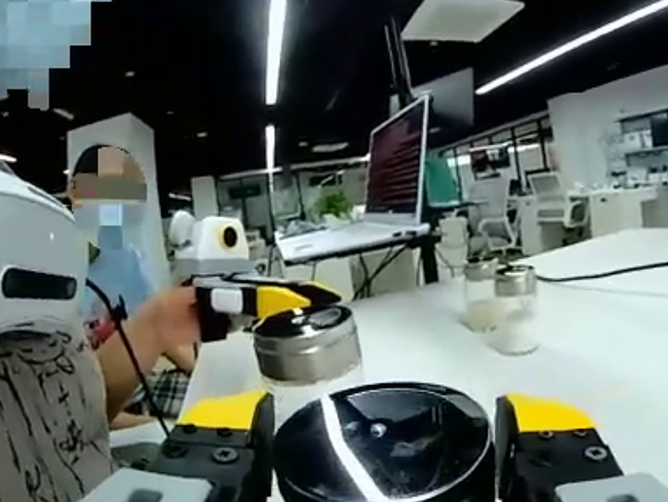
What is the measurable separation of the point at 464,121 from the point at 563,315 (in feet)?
5.266

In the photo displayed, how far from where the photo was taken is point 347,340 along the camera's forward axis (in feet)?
0.600

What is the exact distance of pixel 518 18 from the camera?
2.935m

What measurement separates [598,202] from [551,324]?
125.26 inches

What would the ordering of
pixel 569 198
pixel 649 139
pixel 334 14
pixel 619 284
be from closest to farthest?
1. pixel 619 284
2. pixel 334 14
3. pixel 569 198
4. pixel 649 139

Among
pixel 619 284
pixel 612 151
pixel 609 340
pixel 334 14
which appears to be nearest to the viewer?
pixel 609 340

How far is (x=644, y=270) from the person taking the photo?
1.595 ft

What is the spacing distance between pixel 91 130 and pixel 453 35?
4642 mm

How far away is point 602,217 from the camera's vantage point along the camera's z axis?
271.0cm

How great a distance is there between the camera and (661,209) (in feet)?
8.641

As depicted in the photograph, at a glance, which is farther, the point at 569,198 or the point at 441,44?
the point at 441,44

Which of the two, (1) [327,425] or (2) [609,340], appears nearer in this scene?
(1) [327,425]

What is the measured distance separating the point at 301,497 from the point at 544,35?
462.4 cm

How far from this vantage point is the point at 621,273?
504 millimetres

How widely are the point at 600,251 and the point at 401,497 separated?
883 mm

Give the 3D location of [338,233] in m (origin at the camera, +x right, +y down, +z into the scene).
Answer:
(0.009, -0.039, 0.822)

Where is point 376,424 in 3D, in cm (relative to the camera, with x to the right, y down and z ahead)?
(1.0, 4.8, 9.3)

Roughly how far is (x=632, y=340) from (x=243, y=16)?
3.594 m

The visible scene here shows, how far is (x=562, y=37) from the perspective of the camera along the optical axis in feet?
9.748

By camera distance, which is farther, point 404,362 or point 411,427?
point 404,362

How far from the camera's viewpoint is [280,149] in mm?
5259

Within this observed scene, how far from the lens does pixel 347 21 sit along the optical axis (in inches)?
27.60

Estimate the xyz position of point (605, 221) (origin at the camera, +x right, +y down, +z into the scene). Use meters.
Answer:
(2.453, -0.245, 2.682)
